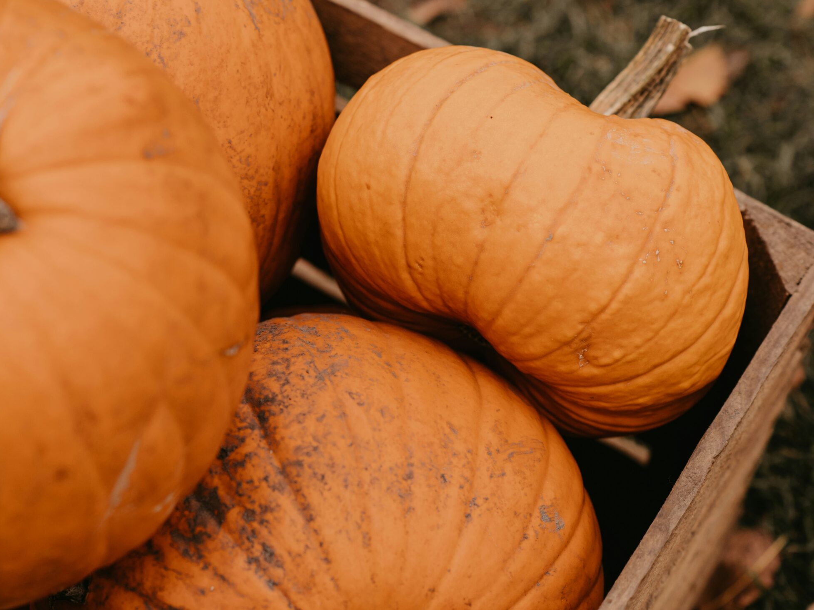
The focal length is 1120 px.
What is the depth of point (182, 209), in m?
0.417
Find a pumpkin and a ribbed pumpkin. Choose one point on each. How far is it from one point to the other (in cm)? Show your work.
Pumpkin: at (372, 489), depth ≈ 48.6 cm
Ribbed pumpkin: at (538, 233), depth ≈ 49.3 cm
Offset across the image ≈ 13.4 cm
Depth offset = 49.3 - 48.6 = 0.7 cm
Distance = √(offset across the image² + depth offset²) = √(13.4² + 0.7²) = 13.4 cm
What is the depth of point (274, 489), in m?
0.489
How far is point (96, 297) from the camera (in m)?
0.395
